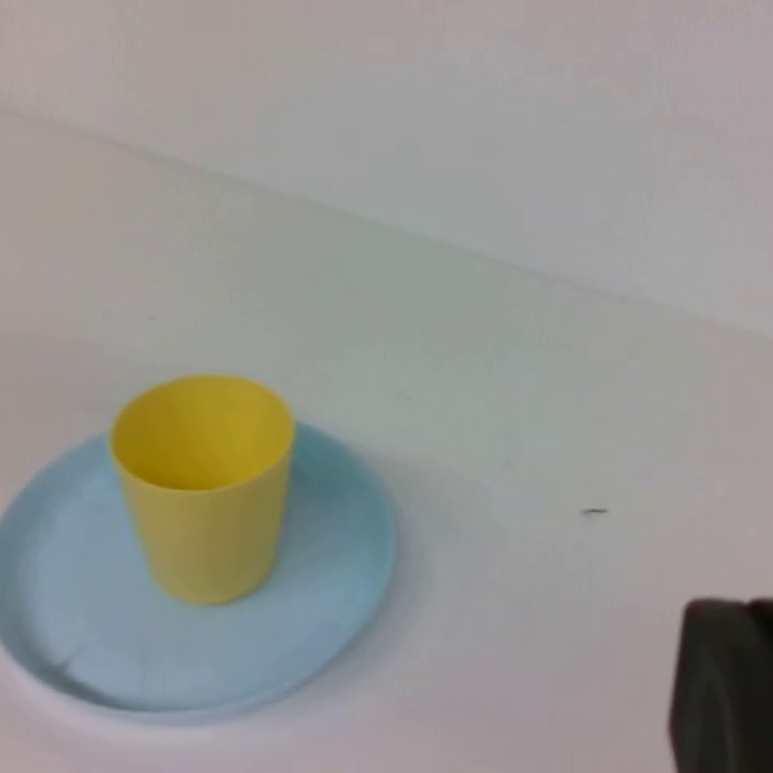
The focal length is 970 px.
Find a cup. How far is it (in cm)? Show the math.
Location: (202, 446)
Edge pixels: (202, 376), (202, 603)
Span in pixels = 603 − 376 = 227 px
Physical span ≈ 10.1 cm
Distance = focal length × physical span / span in pixels = 970 × 10.1 / 227 = 43.2 cm
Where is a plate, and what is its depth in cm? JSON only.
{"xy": [76, 611], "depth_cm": 43.2}
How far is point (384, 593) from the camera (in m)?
0.451
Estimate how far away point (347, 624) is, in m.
0.432
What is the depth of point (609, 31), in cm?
55.6
